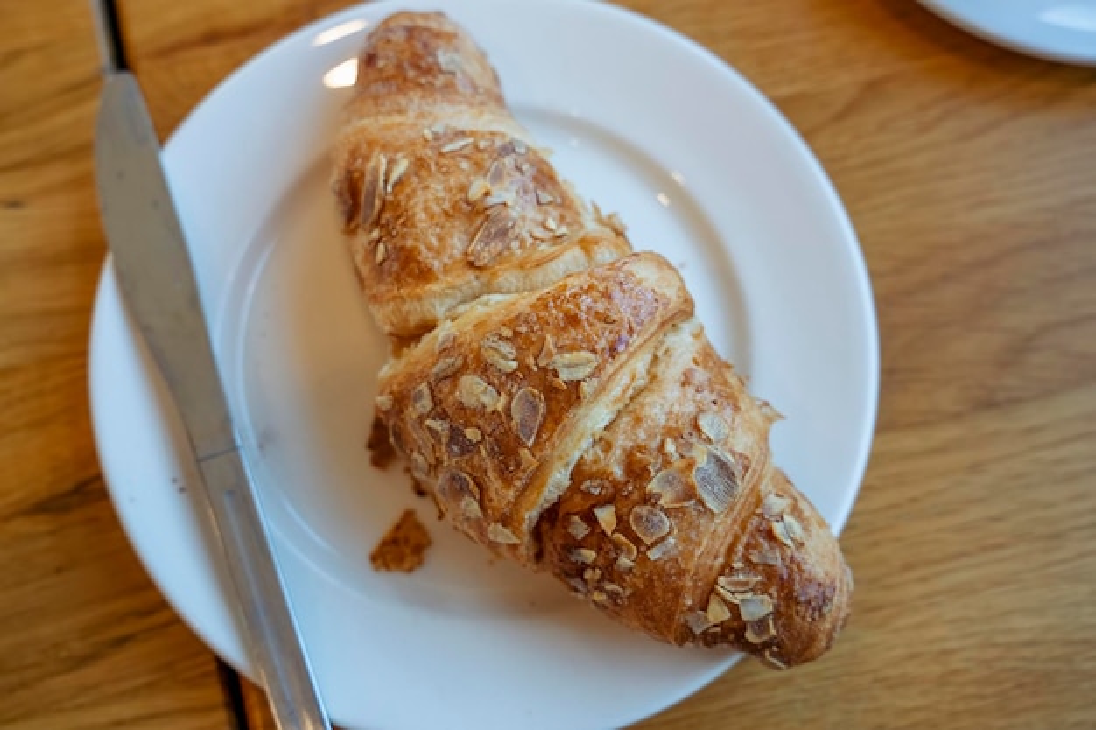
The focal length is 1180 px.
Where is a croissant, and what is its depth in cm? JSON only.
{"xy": [564, 370], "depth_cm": 25.6}
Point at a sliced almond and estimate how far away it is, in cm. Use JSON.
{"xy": [373, 191], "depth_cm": 28.6}
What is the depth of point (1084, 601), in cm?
30.9
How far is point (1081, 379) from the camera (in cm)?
32.6
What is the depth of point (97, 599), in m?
0.310
